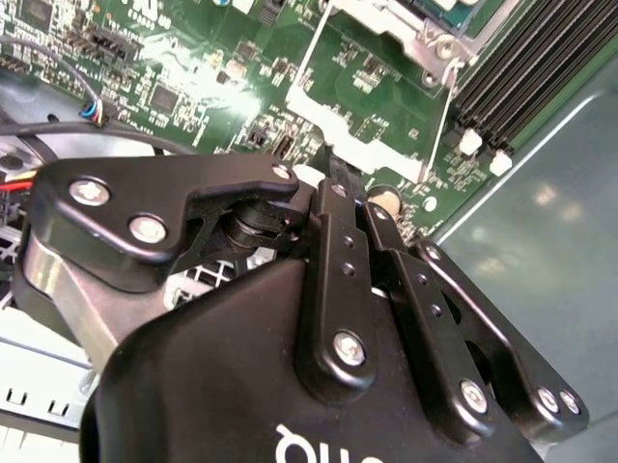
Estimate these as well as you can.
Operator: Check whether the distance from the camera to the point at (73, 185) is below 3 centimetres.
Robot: No
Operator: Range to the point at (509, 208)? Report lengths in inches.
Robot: The camera is 7 inches from the point at (509, 208).
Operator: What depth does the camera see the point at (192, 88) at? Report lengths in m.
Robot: Estimated at 0.18 metres.
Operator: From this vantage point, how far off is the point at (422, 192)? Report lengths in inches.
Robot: 8 inches.
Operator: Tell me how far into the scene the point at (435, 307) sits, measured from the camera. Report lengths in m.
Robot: The point at (435, 307) sits about 0.09 metres away.
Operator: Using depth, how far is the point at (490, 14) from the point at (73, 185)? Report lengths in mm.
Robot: Roughly 170 millimetres.
